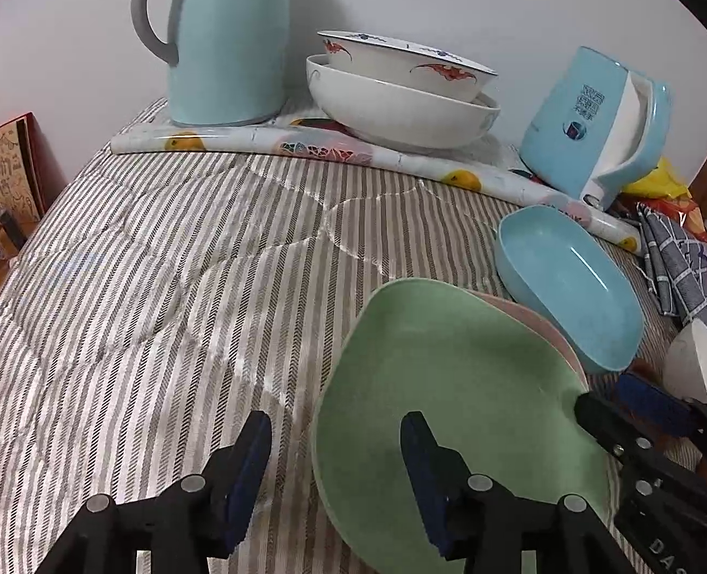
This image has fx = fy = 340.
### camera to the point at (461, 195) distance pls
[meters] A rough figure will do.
0.28

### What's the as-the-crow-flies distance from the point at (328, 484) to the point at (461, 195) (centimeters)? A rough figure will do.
26

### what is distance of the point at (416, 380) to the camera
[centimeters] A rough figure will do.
15

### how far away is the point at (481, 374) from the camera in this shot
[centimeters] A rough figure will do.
16

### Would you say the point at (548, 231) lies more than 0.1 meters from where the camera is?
yes

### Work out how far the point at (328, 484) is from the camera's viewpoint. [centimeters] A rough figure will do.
11

